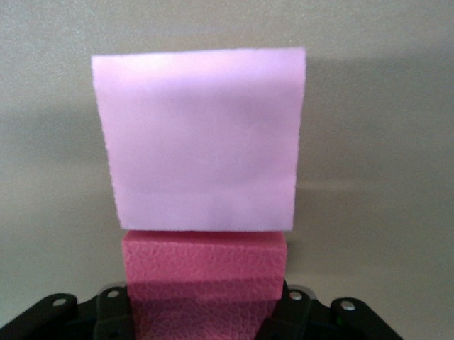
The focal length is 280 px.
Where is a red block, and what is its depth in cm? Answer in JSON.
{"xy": [206, 276], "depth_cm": 9.9}
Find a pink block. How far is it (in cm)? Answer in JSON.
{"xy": [202, 142], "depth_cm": 8.1}
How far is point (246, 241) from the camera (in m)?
0.097
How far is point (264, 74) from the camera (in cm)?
7.4
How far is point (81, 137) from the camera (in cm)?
14.7
